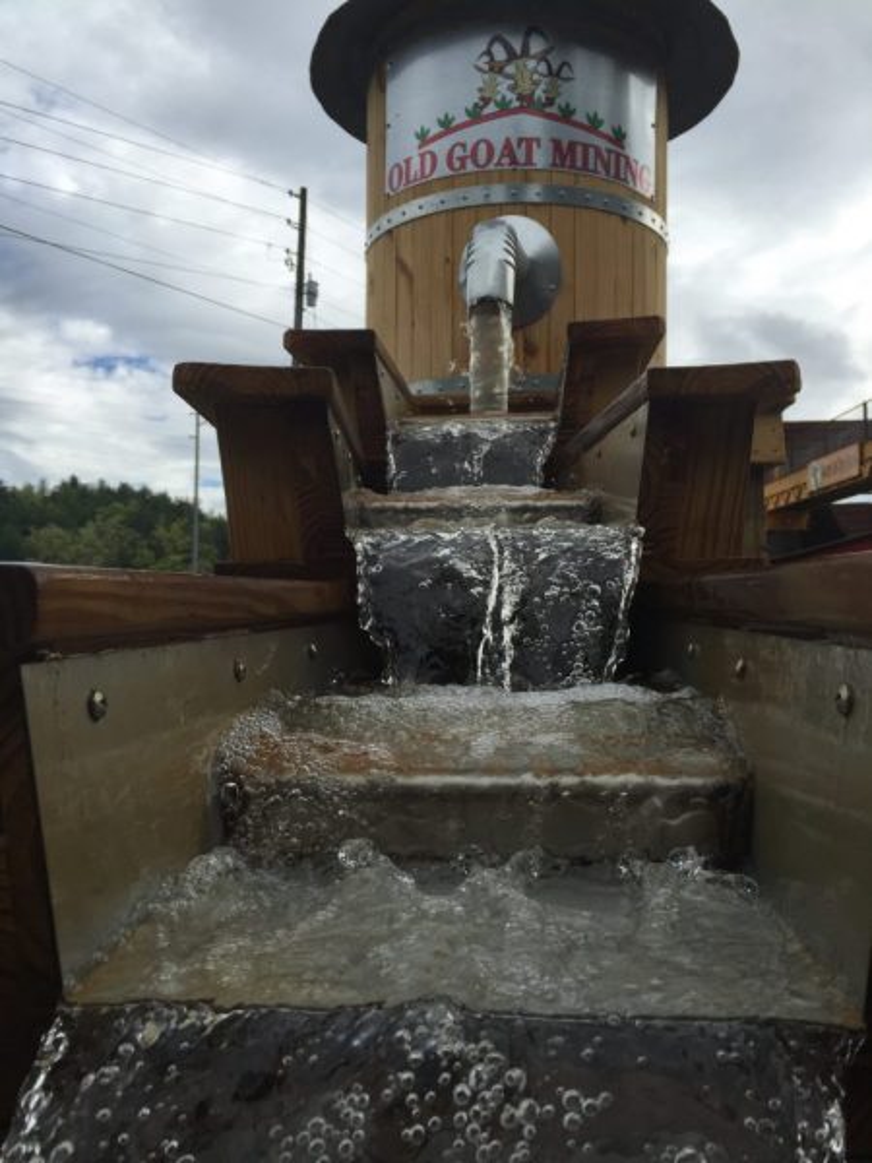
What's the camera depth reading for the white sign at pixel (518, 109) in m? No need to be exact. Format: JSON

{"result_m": 3.0}

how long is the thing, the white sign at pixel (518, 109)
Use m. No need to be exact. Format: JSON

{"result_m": 0.7}

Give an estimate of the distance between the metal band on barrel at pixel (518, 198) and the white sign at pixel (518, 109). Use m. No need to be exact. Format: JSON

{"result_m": 0.2}

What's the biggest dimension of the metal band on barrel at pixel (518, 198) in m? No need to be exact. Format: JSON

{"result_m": 0.7}

